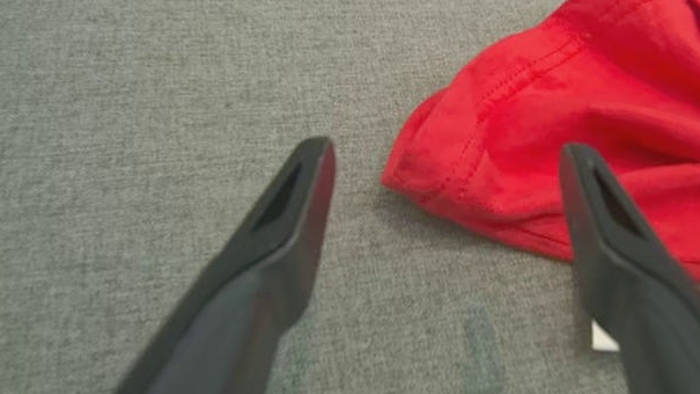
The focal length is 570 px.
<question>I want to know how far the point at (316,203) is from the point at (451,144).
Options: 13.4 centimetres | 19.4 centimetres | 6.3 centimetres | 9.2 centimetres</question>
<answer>6.3 centimetres</answer>
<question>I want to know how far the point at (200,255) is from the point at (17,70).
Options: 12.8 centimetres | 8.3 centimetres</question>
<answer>8.3 centimetres</answer>
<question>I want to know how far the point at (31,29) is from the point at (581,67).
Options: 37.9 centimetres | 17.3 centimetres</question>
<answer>17.3 centimetres</answer>
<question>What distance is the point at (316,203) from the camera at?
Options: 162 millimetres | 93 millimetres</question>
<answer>93 millimetres</answer>
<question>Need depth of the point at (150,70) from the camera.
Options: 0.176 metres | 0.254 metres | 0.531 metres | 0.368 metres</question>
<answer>0.176 metres</answer>
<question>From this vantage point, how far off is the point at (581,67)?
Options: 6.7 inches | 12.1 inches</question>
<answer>6.7 inches</answer>
